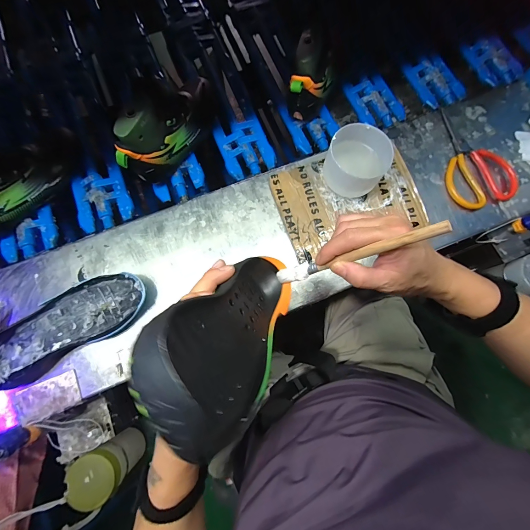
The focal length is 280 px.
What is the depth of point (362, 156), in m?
0.409
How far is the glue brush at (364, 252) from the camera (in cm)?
28.0
